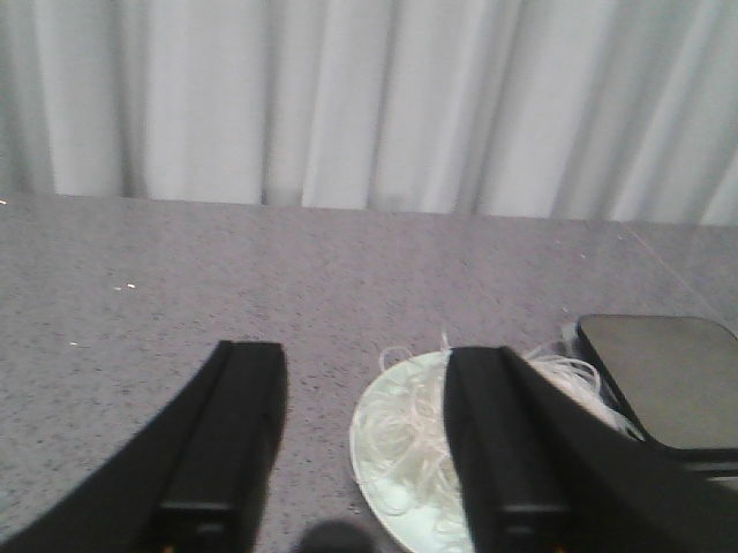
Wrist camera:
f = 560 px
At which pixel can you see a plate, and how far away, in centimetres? 386,490, 32.6 cm
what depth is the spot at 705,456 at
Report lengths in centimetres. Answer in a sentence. It's 37.0 cm away.
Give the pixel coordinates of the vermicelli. 415,426
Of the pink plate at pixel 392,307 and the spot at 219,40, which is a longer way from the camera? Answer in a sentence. I can't see the pink plate here.
